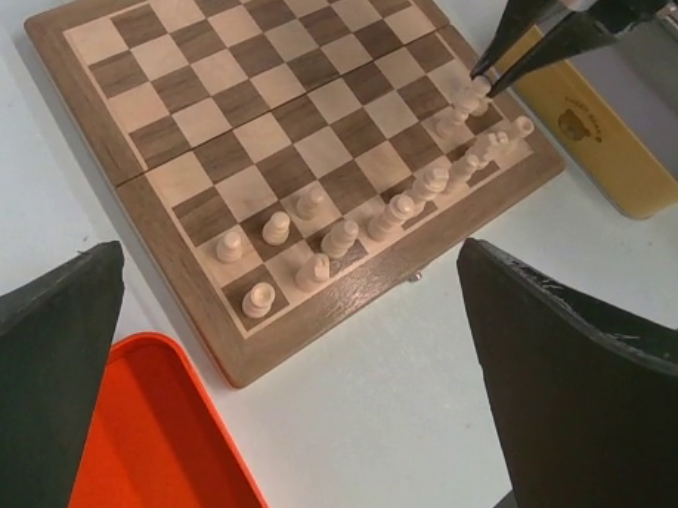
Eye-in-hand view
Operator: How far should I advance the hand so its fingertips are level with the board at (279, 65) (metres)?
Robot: 0.246
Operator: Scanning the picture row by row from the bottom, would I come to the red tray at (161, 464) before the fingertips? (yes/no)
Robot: Yes.
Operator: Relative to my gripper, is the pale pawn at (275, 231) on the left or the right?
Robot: left
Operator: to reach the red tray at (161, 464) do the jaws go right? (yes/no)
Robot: No.
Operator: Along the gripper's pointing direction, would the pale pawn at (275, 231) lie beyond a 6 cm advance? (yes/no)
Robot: Yes.
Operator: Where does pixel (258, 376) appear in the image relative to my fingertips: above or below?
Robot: Below.
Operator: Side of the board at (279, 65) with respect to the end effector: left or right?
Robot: left
